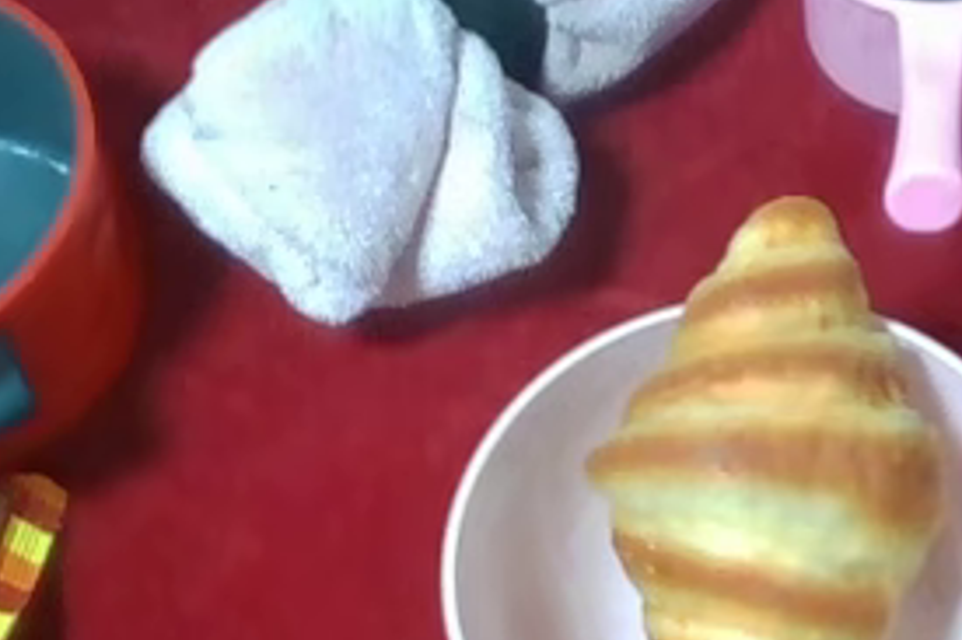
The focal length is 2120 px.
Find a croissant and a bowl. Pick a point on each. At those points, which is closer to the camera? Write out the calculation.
Croissant: at (771, 473), depth: about 48.7 cm
Bowl: at (536, 596), depth: about 55.3 cm
Comparison: 48.7 < 55.3
Closer to the camera: croissant
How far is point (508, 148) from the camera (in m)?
0.597
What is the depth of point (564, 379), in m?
0.544
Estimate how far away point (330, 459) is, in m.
0.619
